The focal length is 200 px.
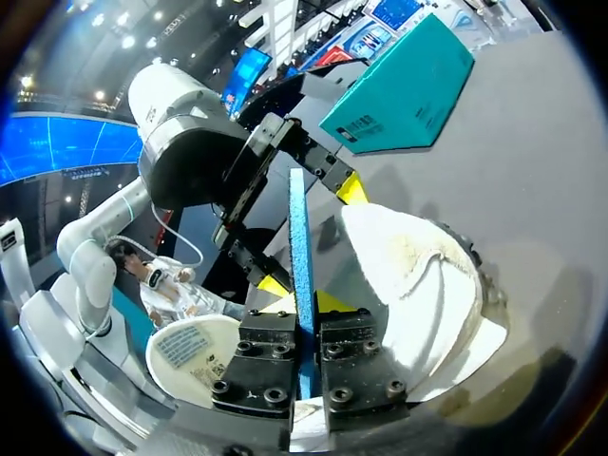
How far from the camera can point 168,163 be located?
0.098 meters

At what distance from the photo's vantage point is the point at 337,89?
59.3 cm

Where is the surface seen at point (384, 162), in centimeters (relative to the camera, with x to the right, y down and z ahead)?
(15.0, -11.1, 36.9)

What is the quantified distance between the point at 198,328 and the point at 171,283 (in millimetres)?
1449

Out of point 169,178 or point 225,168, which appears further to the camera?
point 225,168

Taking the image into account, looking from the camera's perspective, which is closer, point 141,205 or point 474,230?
point 474,230

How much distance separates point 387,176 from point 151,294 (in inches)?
62.14

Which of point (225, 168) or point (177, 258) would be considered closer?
point (225, 168)

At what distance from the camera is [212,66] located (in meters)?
4.566

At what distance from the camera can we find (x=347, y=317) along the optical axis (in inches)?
3.22

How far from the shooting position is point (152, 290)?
1.064 metres

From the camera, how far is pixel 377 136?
1.173 feet

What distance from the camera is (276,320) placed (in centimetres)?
7.9

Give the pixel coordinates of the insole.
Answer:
(302, 246)

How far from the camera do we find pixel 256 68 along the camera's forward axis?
5105 millimetres

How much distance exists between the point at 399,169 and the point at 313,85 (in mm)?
528

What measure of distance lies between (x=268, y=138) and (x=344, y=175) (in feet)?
0.200

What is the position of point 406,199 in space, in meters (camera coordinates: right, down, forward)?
(0.129, -0.025, 0.244)
